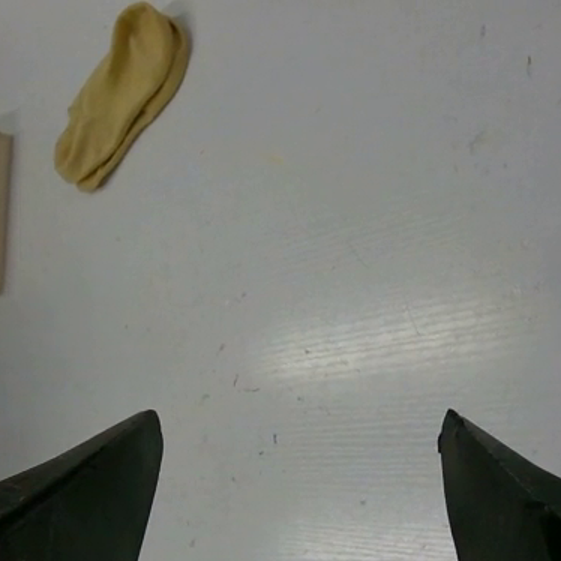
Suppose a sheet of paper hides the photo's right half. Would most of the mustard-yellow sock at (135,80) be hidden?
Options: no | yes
no
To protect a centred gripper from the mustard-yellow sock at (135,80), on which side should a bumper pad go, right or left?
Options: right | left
left
